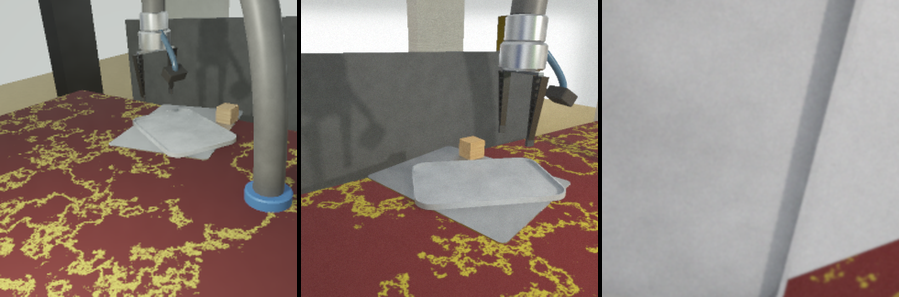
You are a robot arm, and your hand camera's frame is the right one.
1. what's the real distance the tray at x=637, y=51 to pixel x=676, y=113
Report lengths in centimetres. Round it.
4 cm.
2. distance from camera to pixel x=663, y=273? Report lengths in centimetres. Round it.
30 cm.
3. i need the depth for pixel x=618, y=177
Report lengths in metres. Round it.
0.26 m.
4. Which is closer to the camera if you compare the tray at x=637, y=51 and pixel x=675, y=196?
The tray at x=637, y=51.
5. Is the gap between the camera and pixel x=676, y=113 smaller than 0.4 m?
Yep.
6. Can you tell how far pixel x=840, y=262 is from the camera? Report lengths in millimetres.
287 mm.
